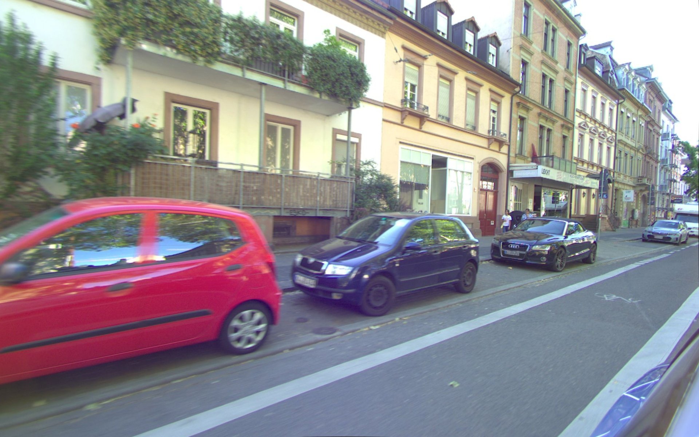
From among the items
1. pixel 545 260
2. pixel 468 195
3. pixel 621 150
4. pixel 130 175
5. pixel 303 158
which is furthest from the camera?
pixel 621 150

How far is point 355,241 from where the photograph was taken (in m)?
5.70

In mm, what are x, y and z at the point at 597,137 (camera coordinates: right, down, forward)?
(21302, -6211, 30480)

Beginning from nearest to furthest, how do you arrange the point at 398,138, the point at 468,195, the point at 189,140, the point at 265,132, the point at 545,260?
the point at 189,140 → the point at 545,260 → the point at 265,132 → the point at 398,138 → the point at 468,195

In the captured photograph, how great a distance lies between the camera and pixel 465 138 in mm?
17561

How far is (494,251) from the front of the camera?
1041cm

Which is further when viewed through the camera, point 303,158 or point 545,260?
point 303,158

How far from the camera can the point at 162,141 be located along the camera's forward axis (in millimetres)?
7454

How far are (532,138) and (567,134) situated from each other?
21.4 feet

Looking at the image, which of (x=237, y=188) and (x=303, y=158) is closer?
(x=237, y=188)

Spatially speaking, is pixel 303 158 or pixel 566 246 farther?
pixel 303 158

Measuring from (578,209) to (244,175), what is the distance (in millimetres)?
29258

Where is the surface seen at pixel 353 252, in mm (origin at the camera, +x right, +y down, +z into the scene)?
(124, 542, 5290)

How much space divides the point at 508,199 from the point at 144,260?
20.8 m

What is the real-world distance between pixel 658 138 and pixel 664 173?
6.52 meters

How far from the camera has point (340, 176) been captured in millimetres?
11453

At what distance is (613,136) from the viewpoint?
32970 mm

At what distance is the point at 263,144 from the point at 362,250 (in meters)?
6.53

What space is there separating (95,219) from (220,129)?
739 centimetres

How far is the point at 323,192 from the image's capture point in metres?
10.4

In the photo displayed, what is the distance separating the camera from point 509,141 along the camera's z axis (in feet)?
66.8

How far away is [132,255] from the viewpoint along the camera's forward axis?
3.07 meters

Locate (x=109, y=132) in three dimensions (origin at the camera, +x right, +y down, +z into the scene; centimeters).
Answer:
(-434, -146, 666)
